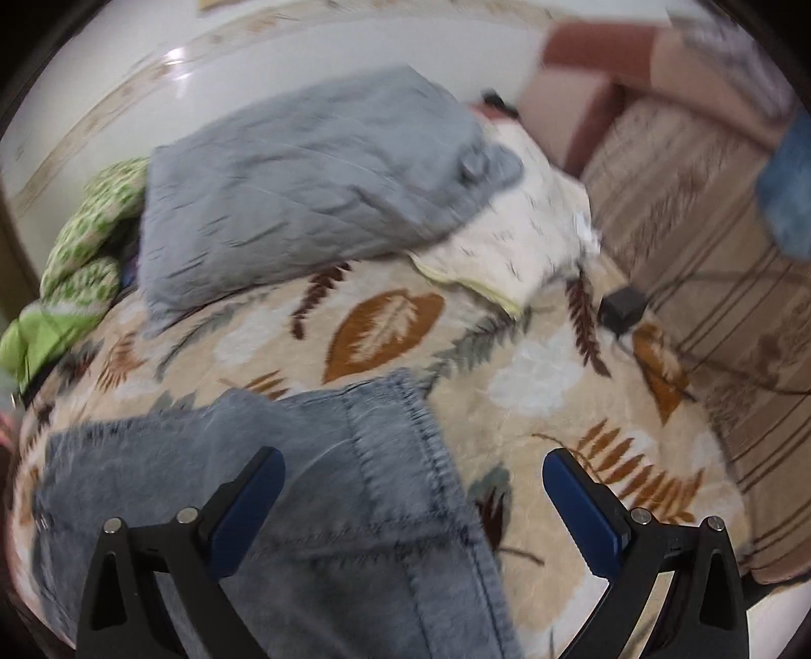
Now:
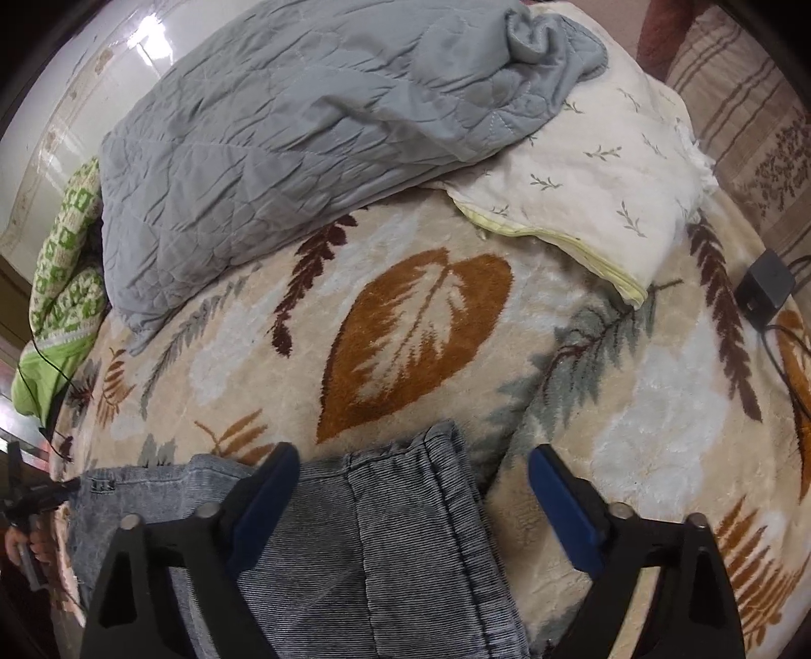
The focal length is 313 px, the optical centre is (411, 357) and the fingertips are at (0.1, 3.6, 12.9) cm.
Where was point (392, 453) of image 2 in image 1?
[372, 383]
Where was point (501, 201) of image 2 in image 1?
[442, 264]
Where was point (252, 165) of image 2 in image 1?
[298, 216]
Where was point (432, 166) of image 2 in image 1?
[405, 239]
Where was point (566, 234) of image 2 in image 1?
[477, 281]
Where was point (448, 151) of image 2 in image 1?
[416, 231]
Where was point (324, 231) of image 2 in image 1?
[329, 271]
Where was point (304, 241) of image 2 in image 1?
[314, 275]
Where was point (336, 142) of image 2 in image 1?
[351, 214]
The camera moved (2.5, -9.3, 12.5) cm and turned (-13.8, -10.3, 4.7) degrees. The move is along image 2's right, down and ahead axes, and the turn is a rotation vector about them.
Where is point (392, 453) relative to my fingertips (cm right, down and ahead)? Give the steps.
In image 1: (372, 383)
Lens distortion: small
With the camera's turn undone = (372, 383) rotated by (13.8, 10.3, -4.7) degrees = (428, 308)
Shift in y = 308 - 453 = -145 px
Pixels from centre = 308 - 357 = -49 px
Depth = (focal length * move down - pixels from centre * move ahead) / shift = (313 * (-9.3) - (-49) * 12.5) / (-145) = (-2910.9 - (-612.5)) / (-145) = -2298.4 / (-145) = 15.9 cm
Right of the camera: about -1.0 cm
Down from the camera: about 5.1 cm
From the fingertips = (right, down, depth) - fingertips = (-1.0, 5.1, 15.9) - (0.1, 3.6, 12.9) = (-1.1, 1.5, 3.0) cm
Between the fingers? no
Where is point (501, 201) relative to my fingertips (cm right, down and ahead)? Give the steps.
In image 1: (442, 264)
Lens distortion: too large to triangulate
Depth by eye: about 20.5 cm
Right of the camera: about 6.7 cm
Down from the camera: about -11.6 cm
From the fingertips = (right, down, depth) - fingertips = (6.7, -11.6, 20.5) - (0.1, 3.6, 12.9) = (6.6, -15.2, 7.6) cm
Between the fingers? no
